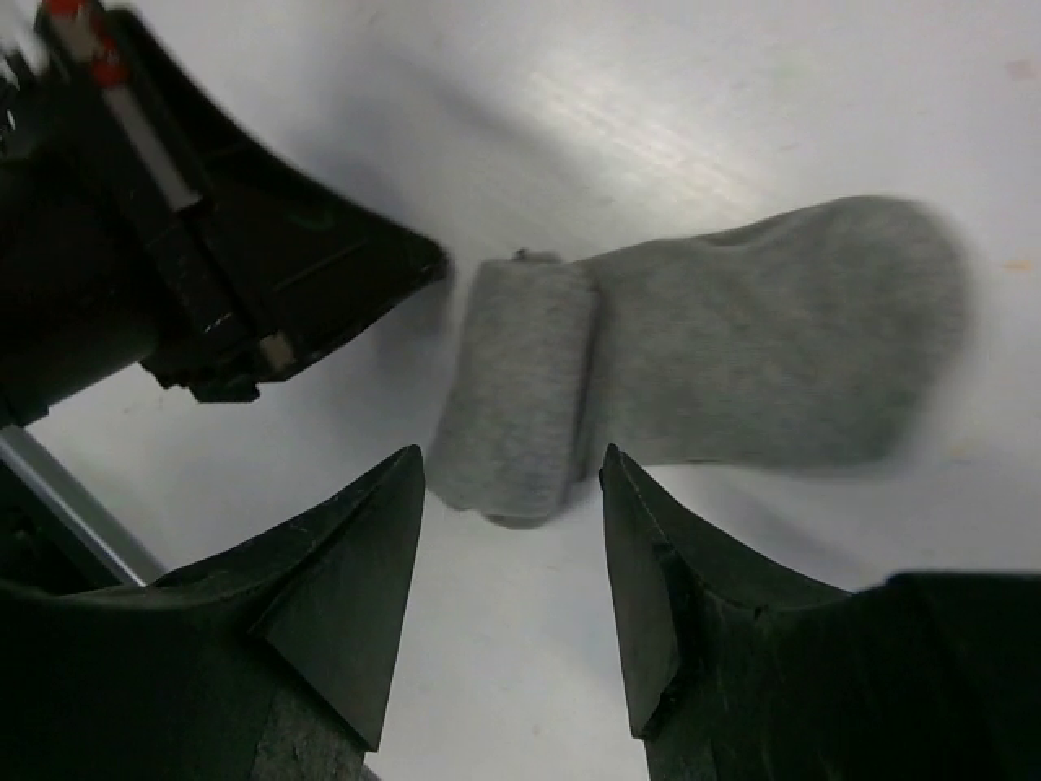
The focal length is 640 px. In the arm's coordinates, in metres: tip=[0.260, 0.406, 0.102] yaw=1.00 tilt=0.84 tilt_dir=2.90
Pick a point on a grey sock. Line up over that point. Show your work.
Grey sock: pixel (750, 334)
Where the gripper would land: (595, 423)
Error right in the picture ≈ 0.049 m
Error up in the picture ≈ 0.029 m
Picture right, in the arm's axes = (cos(yaw), sin(yaw)) = (cos(1.00), sin(1.00)) = (0.540, 0.841)
Picture up, in the arm's axes = (-sin(yaw), cos(yaw)) = (-0.841, 0.540)
Move = error right × picture right + error up × picture up = 0.049 × (0.540, 0.841) + 0.029 × (-0.841, 0.540) = (0.002, 0.057) m
New position = tip + move = (0.260, 0.406) + (0.002, 0.057) = (0.262, 0.463) m
Length of the move = √(0.002² + 0.057²) = 0.057 m
Lined up before moving (within 0.02 m)? 0.057 ≥ 0.02, so no
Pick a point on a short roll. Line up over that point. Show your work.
Short roll: pixel (521, 383)
Where the gripper would land: (595, 423)
Error right in the picture ≈ -0.018 m
Error up in the picture ≈ 0.015 m
Picture right, in the arm's axes = (cos(yaw), sin(yaw)) = (cos(1.00), sin(1.00)) = (0.540, 0.841)
Picture up, in the arm's axes = (-sin(yaw), cos(yaw)) = (-0.841, 0.540)
Move = error right × picture right + error up × picture up = -0.018 × (0.540, 0.841) + 0.015 × (-0.841, 0.540) = (-0.022, -0.007) m
New position = tip + move = (0.260, 0.406) + (-0.022, -0.007) = (0.238, 0.399) m
Length of the move = √((-0.022)² + (-0.007)²) = 0.023 m
Lined up before moving (within 0.02 m)? 0.023 ≥ 0.02, so no
